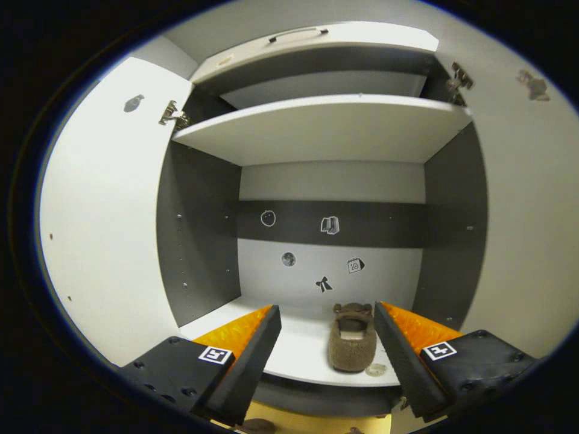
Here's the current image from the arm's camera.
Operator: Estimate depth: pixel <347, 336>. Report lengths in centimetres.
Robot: approximately 27 cm
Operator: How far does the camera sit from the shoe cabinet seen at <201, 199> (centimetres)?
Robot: approximately 41 cm
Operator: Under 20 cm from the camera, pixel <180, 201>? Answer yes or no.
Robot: no
